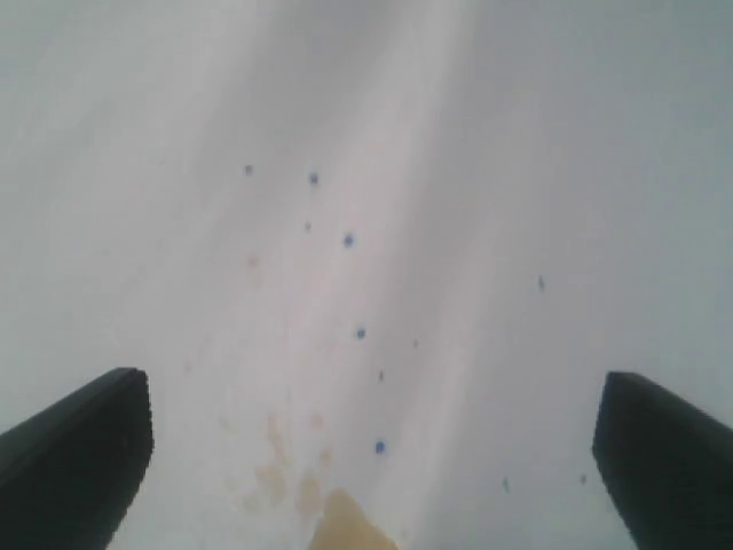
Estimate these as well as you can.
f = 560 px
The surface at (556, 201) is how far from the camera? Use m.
0.519 m

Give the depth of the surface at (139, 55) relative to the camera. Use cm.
51.1 cm

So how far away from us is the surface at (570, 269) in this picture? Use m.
0.524 m

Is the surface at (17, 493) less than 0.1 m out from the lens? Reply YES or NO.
YES

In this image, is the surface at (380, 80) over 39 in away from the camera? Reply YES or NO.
NO

